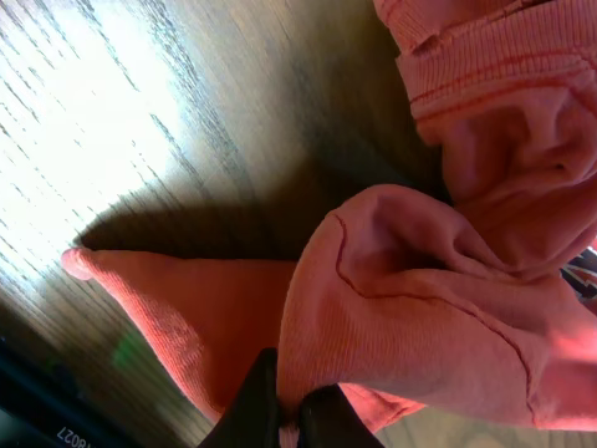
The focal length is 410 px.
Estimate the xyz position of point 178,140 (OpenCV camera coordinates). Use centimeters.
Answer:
(-4.4, -3.0, 14.5)

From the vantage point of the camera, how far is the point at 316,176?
0.524 feet

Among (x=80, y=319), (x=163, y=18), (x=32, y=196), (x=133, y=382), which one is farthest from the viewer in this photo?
(x=133, y=382)

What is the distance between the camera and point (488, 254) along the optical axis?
14.2 cm

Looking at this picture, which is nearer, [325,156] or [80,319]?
[325,156]

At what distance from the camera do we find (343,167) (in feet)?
0.522

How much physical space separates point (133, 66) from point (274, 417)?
4.66 inches

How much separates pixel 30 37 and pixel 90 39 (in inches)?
0.71

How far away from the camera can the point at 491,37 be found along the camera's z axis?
0.125 meters

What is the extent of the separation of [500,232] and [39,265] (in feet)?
0.595

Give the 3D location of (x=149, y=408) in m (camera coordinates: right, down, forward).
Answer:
(-0.080, 0.100, 0.214)

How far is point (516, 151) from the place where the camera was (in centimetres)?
13.8

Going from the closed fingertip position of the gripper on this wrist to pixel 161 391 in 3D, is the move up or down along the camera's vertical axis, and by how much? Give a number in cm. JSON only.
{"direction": "down", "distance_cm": 5.4}

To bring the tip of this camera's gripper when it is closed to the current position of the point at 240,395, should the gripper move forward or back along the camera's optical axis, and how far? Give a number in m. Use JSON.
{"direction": "back", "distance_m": 0.027}

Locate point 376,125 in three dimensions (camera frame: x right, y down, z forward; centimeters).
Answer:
(2.9, -3.7, 15.2)

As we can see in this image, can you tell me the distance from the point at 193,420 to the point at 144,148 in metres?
0.158

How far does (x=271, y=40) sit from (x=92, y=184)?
84 mm

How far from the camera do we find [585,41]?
12.3 centimetres

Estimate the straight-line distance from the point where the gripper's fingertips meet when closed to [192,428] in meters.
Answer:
0.165

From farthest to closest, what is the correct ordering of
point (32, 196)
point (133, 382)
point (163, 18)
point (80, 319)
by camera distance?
point (133, 382) → point (80, 319) → point (32, 196) → point (163, 18)

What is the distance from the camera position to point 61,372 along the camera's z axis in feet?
0.634

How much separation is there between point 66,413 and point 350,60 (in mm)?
204

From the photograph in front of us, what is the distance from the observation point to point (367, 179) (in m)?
0.163

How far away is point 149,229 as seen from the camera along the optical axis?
162 millimetres

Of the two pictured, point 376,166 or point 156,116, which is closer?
point 156,116

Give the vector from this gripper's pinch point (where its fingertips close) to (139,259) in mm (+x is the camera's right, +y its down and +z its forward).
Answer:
(-55, -21, 51)

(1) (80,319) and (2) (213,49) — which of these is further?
(1) (80,319)
